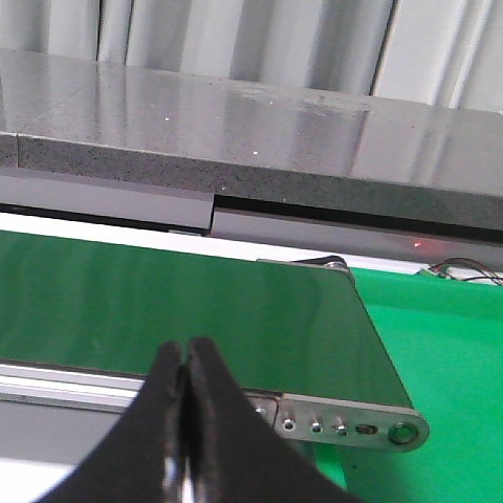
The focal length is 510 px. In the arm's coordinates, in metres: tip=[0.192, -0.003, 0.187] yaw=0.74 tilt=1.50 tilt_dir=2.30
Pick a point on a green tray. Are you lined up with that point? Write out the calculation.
Green tray: pixel (458, 355)
Where the gripper would land, going straight down: below the picture
Offset right in the picture: about 0.249 m
Offset up in the picture: about 0.277 m
Picture right, in the arm's axes = (cos(yaw), sin(yaw)) = (cos(0.74), sin(0.74)) = (0.738, 0.674)
Picture up, in the arm's axes = (-sin(yaw), cos(yaw)) = (-0.674, 0.738)
Move = offset right * picture right + offset up * picture up = 0.249 * (0.738, 0.674) + 0.277 * (-0.674, 0.738) = (-0.003, 0.372) m
New position = tip + move = (0.192, -0.003) + (-0.003, 0.372) = (0.189, 0.369) m
Length of the move = sqrt((-0.003)^2 + 0.372^2) = 0.372 m
Lined up (within 0.02 m)? 0.372 >= 0.02, so no
